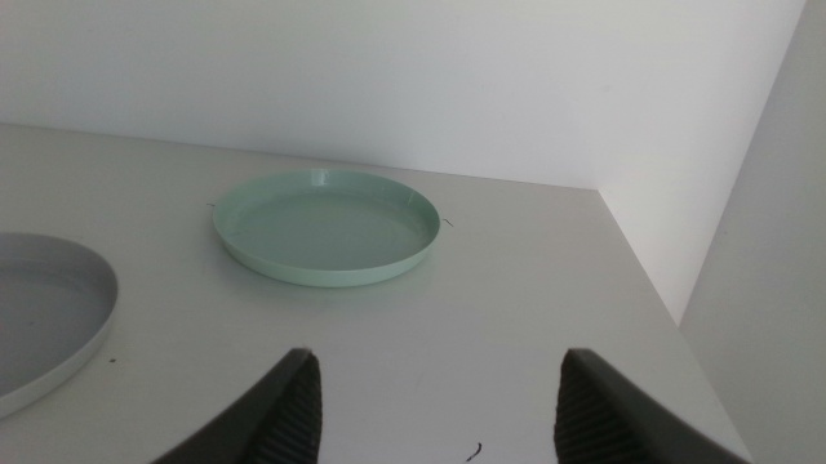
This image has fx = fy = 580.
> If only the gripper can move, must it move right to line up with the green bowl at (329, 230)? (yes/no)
No.
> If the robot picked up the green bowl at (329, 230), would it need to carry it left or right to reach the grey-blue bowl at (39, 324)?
Left.
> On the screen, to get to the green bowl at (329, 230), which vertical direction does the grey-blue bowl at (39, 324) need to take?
Up.
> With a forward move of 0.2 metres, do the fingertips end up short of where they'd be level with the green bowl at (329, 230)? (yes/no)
Yes.
